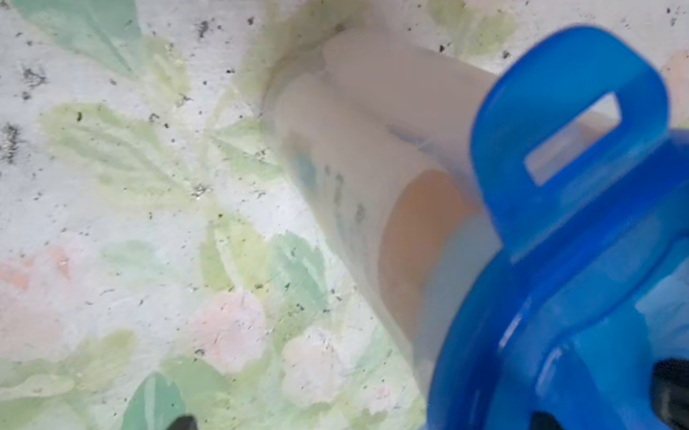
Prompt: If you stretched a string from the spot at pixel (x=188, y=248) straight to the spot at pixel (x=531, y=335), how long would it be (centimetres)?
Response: approx. 16.2 centimetres

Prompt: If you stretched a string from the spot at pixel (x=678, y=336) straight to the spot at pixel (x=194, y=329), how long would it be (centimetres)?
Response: approx. 18.3 centimetres

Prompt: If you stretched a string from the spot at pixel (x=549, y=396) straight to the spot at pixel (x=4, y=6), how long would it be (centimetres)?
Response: approx. 17.8 centimetres

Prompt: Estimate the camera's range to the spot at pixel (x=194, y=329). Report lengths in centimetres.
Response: approx. 23.7 centimetres

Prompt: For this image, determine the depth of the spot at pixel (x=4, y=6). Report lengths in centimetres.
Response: approx. 16.4 centimetres

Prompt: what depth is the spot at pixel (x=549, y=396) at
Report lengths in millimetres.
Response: approx. 96 millimetres

